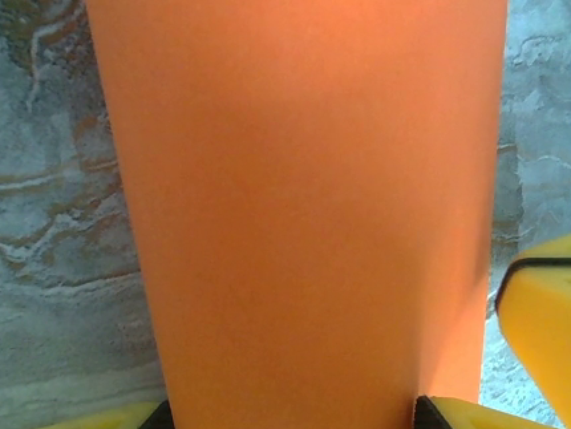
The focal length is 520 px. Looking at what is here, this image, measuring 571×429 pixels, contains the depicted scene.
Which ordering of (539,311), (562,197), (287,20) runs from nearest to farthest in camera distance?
(287,20) < (539,311) < (562,197)

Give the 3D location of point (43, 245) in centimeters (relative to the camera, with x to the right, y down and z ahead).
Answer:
(-3.4, 0.4, 7.2)

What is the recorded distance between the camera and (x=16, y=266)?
2.81 inches

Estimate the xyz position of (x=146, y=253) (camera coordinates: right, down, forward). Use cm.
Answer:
(-1.9, 0.5, 7.0)

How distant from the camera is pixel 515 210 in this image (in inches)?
4.93

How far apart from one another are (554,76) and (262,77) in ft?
0.291

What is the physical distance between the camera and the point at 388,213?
0.075 meters

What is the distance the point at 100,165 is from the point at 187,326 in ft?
0.084

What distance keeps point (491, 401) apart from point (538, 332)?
5.4cm

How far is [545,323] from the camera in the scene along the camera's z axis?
9.9 cm

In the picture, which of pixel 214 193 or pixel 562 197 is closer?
pixel 214 193

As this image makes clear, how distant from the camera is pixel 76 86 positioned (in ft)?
0.227

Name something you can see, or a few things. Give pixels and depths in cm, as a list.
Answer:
- paper (306,215): 6.8 cm

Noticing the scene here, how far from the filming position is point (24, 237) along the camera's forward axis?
7.1cm

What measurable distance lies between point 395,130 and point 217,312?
34 millimetres

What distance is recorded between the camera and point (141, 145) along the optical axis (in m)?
0.063

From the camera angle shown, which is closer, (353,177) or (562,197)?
(353,177)

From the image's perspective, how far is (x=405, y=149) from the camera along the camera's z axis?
7.4 cm
